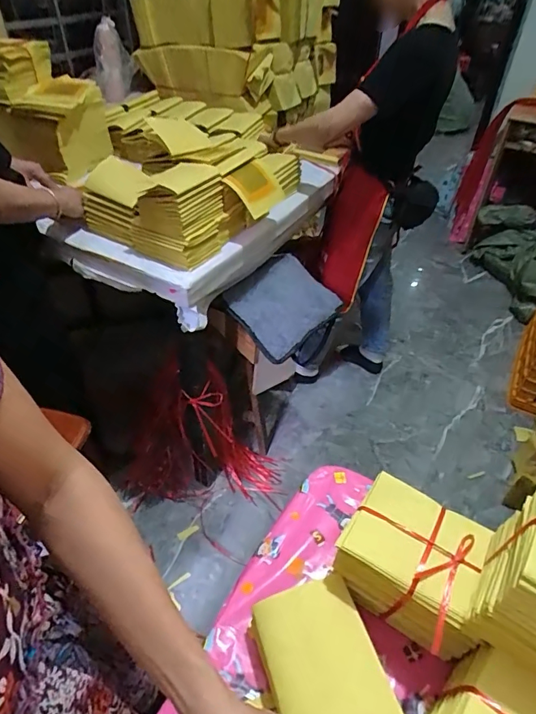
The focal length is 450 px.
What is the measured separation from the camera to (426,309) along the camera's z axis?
2.261 m

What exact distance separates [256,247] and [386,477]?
2.700ft

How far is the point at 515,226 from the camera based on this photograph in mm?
2174

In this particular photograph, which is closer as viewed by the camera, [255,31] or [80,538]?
[80,538]

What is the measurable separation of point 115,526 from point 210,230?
0.797m

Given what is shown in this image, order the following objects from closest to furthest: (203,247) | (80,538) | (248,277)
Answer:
(80,538), (203,247), (248,277)

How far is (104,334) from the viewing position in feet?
4.840

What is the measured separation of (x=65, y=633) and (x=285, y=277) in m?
1.026

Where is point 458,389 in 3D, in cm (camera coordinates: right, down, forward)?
(76.9, 13.1, 181.8)

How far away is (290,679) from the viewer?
47.8 centimetres

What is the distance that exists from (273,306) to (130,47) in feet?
5.792

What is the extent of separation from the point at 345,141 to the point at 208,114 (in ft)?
1.480

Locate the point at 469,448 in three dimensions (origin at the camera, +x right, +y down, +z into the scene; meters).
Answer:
(0.728, 0.330, 1.625)

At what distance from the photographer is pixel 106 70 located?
1.803m

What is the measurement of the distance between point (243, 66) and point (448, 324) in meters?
1.433

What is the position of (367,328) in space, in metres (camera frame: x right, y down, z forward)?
(0.425, -0.122, 1.915)

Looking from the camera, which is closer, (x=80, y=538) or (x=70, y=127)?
(x=80, y=538)

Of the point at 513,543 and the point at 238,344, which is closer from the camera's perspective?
the point at 513,543

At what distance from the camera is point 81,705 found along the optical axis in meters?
0.360

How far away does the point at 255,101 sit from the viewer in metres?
1.808

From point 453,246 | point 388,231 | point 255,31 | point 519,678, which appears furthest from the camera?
point 453,246

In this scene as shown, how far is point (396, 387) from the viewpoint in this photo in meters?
1.846

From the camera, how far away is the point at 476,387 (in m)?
1.801
